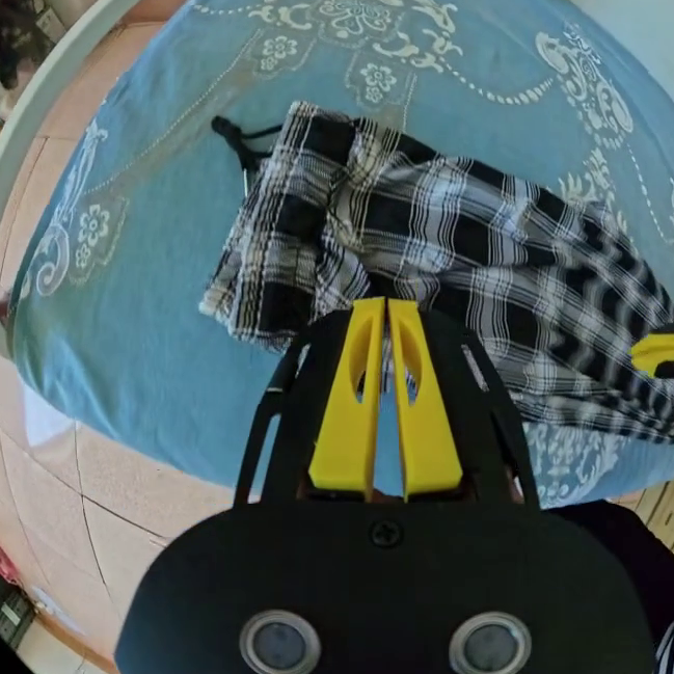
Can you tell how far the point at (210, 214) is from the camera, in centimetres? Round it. 21
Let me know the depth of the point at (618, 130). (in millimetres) 224
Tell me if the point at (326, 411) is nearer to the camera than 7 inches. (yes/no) yes
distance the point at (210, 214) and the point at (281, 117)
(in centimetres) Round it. 10
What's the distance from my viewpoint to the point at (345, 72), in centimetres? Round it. 20
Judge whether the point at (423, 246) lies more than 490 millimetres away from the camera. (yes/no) no
